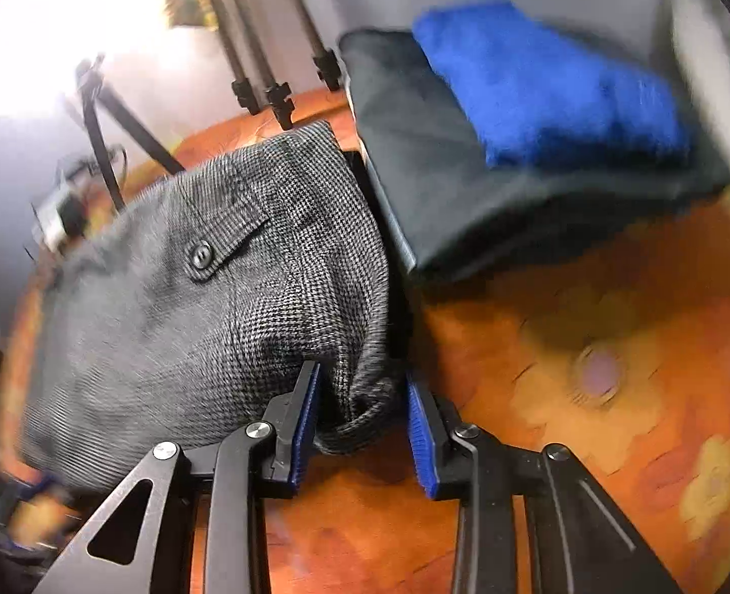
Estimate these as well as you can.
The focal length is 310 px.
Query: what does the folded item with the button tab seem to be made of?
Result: it looks like a woven, wool-like fabric.
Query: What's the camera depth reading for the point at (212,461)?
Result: approx. 6.7cm
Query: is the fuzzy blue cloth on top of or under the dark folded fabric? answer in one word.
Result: on
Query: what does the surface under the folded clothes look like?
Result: orange with a flower pattern
